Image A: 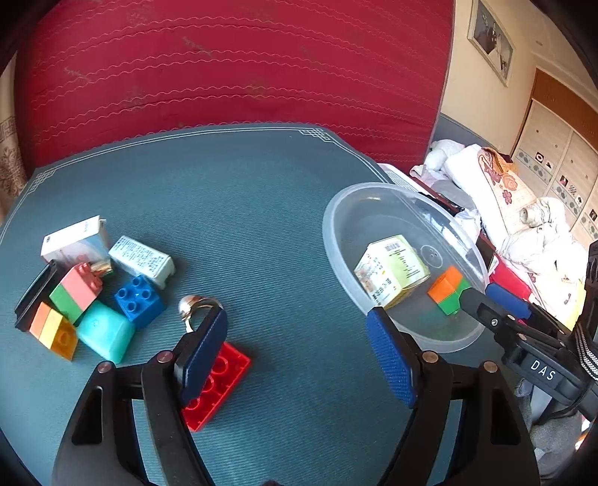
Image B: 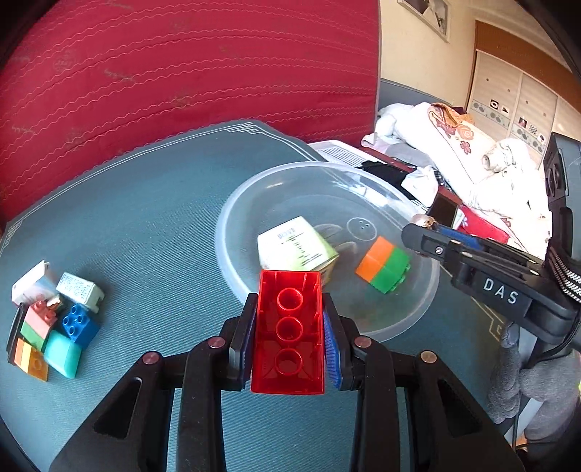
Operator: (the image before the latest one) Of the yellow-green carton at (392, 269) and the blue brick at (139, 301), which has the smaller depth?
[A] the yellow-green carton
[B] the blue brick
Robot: B
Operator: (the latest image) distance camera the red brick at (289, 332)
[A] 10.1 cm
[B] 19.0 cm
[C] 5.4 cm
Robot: A
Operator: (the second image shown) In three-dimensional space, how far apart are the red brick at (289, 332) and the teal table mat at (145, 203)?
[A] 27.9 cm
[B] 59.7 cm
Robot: A
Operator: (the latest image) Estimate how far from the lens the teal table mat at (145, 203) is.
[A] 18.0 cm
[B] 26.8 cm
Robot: B
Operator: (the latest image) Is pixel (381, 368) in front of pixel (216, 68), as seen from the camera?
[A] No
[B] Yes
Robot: B
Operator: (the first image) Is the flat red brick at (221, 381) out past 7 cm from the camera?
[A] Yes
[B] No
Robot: A
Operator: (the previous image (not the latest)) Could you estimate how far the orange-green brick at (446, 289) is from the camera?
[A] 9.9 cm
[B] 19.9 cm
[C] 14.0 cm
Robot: B
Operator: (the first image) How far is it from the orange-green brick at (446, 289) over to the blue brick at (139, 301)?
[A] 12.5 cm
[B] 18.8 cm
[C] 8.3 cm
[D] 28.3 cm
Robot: D
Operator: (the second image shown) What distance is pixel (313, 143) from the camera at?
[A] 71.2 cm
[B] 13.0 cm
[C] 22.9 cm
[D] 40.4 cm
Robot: A
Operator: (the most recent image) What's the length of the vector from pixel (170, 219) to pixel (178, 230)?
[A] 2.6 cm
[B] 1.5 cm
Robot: A
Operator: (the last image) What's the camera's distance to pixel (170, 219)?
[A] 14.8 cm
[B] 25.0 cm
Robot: B
